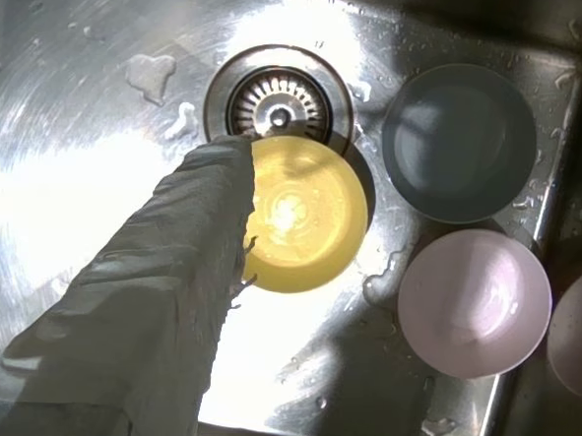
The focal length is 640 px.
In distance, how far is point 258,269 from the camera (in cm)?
50.0

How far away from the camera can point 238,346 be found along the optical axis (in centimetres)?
55.6

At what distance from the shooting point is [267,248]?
496mm

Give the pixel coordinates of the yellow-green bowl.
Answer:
[303, 216]

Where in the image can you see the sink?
(73,97)

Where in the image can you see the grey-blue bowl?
[459,142]

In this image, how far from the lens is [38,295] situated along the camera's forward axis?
0.563m
